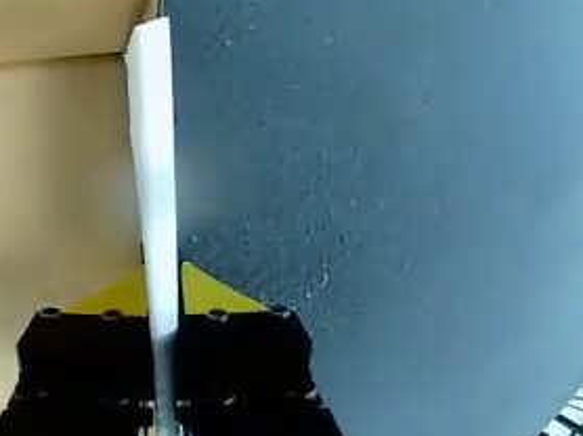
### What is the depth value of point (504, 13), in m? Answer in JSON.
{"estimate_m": 0.142}

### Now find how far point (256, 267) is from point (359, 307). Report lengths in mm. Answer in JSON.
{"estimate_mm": 40}

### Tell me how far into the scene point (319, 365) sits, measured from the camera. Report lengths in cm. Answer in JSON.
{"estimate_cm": 13.8}

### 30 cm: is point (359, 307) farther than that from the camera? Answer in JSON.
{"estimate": false}

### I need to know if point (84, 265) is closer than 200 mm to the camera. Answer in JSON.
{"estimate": true}

